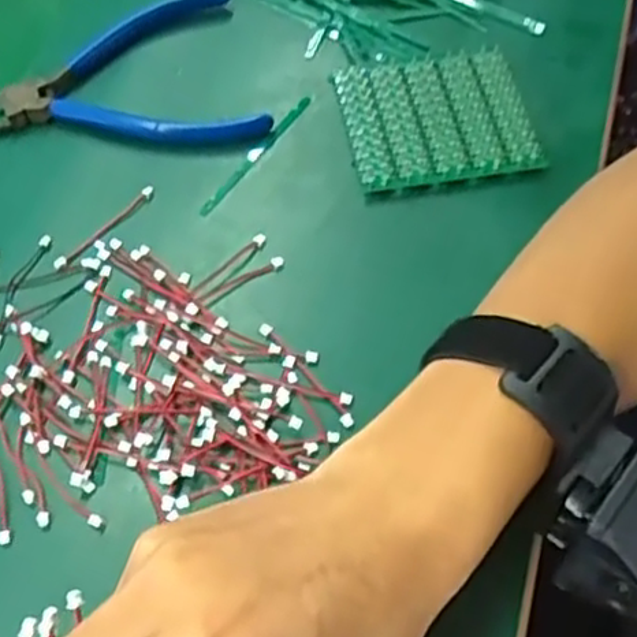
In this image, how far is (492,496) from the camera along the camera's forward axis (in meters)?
0.250

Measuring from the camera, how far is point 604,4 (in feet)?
1.499

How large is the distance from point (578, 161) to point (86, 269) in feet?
0.769

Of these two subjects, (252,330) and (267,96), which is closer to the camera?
(252,330)

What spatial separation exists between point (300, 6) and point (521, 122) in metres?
0.147

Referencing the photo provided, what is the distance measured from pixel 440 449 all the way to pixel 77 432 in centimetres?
15.2

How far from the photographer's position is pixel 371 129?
16.29 inches

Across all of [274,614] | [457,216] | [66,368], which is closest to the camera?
[274,614]

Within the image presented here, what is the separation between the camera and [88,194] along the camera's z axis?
15.76 inches

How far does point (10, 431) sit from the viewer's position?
335 millimetres

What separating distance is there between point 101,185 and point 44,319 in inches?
3.09

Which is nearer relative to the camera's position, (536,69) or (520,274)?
(520,274)

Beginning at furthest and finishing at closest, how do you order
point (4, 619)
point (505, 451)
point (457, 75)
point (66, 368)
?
point (457, 75) → point (66, 368) → point (4, 619) → point (505, 451)

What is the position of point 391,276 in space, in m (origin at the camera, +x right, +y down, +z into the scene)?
(0.033, -0.019, 0.376)

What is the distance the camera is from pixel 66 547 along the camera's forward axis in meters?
0.314

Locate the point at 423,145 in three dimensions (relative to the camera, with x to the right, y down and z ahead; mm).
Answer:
(51, -83, 407)

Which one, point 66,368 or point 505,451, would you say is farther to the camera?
point 66,368

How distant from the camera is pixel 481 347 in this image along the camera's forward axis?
0.287 meters

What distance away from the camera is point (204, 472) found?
0.323m

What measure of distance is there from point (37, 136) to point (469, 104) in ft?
0.712

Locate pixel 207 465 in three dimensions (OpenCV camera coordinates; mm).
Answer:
(-43, 57, 326)

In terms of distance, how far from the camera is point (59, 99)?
1.374 feet

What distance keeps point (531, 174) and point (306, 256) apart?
11.5 centimetres
